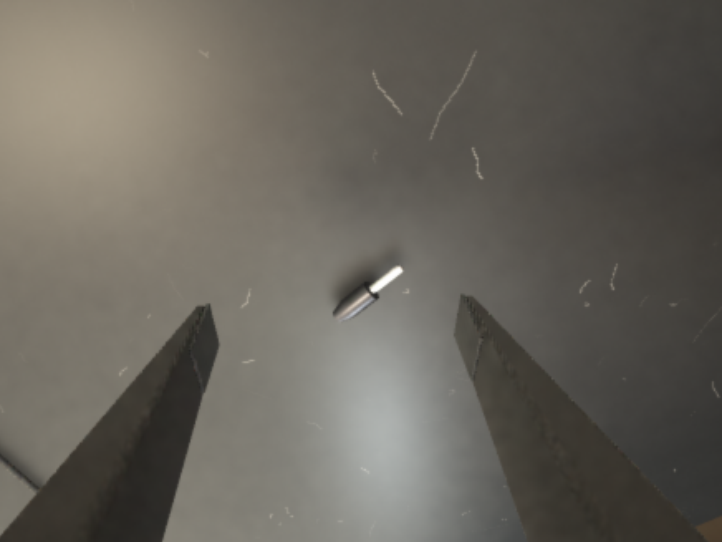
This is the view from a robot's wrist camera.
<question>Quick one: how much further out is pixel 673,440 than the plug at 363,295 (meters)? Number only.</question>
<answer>0.102</answer>
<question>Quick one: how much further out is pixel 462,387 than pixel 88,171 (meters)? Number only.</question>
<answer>0.089</answer>
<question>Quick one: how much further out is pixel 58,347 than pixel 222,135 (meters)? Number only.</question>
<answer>0.054</answer>
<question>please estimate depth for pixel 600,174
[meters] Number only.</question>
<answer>0.166</answer>
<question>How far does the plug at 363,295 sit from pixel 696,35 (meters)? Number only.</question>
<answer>0.153</answer>
